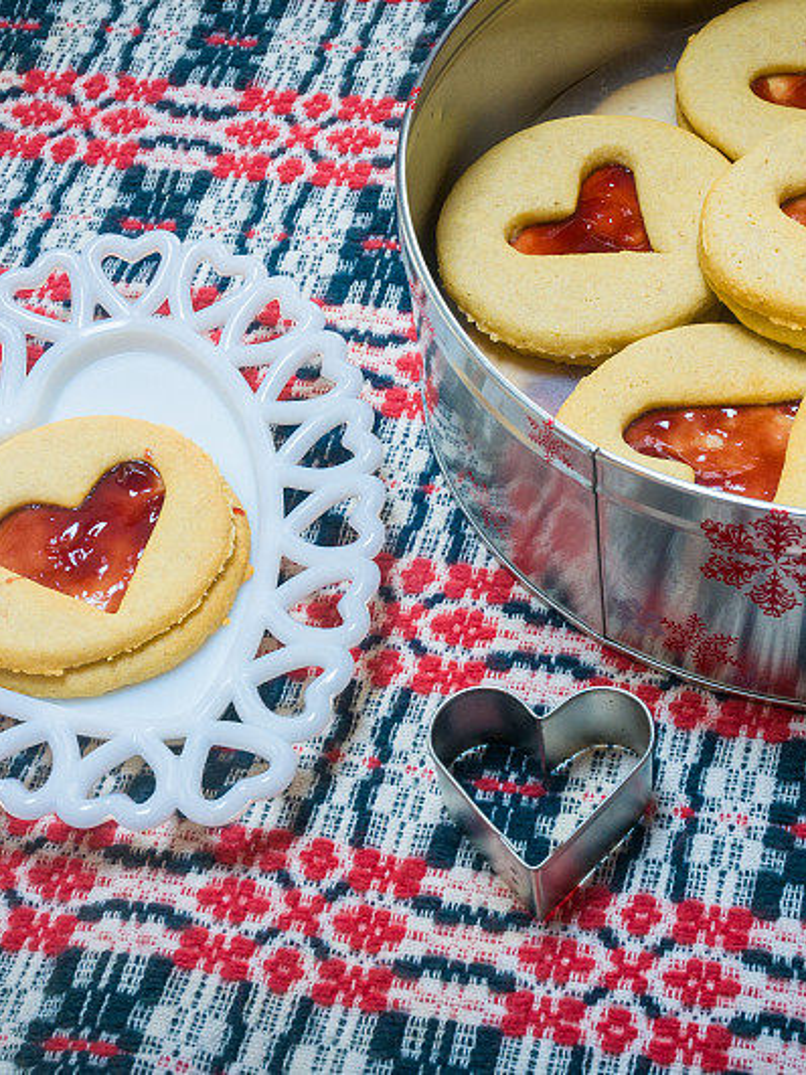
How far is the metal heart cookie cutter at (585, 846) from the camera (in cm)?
51.1
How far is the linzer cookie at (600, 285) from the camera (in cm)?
56.5
